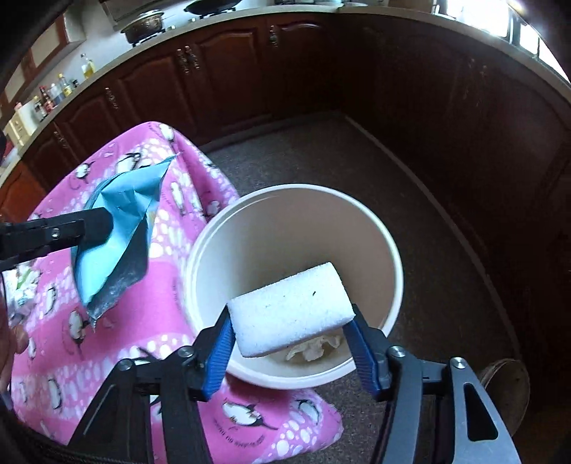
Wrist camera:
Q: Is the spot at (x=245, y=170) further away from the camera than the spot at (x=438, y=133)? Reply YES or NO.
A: YES.
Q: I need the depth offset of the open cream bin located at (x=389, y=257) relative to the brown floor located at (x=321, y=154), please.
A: -80.4 cm.
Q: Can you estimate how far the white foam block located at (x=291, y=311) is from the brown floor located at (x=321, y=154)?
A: 110.8 cm.
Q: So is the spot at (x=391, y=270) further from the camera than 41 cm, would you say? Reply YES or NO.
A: NO.
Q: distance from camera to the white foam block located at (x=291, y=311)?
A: 10.4 cm.
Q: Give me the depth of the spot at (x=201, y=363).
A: 7.1 cm.
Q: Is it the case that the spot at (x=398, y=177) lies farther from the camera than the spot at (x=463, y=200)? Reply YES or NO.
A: YES.
